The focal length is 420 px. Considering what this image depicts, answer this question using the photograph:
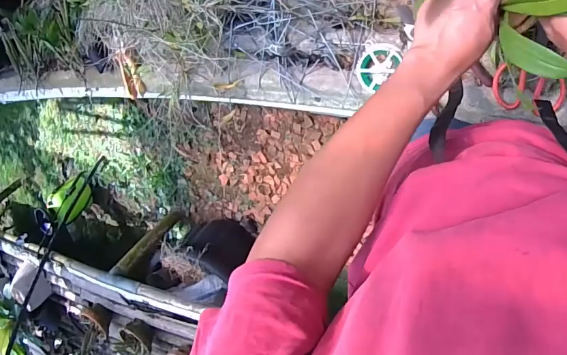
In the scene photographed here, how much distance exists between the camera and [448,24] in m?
0.37

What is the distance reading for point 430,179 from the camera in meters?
0.36

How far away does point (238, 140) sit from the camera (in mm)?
1580

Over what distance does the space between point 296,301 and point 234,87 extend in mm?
546

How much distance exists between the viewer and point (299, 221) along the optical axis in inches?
13.78

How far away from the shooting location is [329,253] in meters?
0.36

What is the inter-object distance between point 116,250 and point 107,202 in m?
0.25

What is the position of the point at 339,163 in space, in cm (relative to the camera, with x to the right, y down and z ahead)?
(4.9, -1.2, 36.6)

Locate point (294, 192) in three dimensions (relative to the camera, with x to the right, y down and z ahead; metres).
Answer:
(0.010, 0.012, 0.367)

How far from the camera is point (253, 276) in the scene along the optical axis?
32.3 cm

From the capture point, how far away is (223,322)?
0.31 metres

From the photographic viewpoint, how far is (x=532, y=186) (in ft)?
0.99

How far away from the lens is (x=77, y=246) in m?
2.04

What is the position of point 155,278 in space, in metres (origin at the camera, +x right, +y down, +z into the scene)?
(-0.539, 0.380, 1.606)
